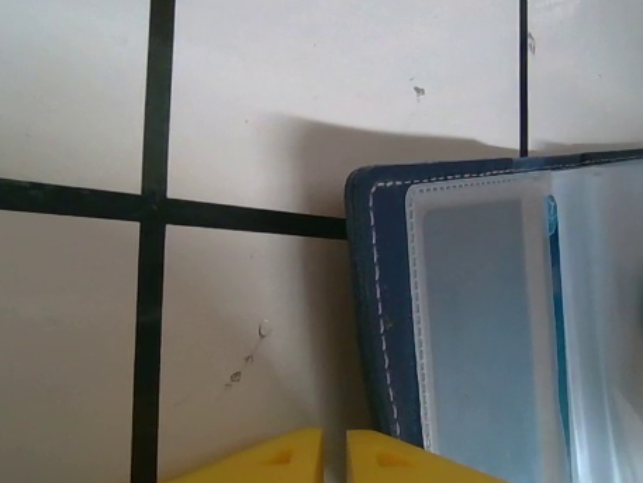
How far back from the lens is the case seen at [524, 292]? It's roughly 4.8 inches from the lens.
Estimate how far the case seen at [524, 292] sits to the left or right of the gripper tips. Roughly 1.6 inches to the right.
